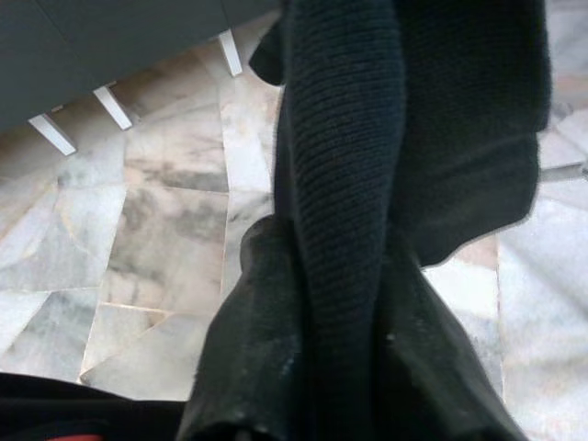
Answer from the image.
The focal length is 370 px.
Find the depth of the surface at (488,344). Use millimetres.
Estimated at 715 millimetres.

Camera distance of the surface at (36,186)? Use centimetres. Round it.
It's 108 centimetres away.

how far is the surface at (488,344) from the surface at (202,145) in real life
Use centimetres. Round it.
Straight line: 86 centimetres.

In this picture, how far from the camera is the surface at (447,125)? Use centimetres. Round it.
Somewhere near 9 centimetres.

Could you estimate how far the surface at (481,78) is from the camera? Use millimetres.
Roughly 82 millimetres from the viewpoint.

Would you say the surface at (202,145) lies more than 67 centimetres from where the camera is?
yes

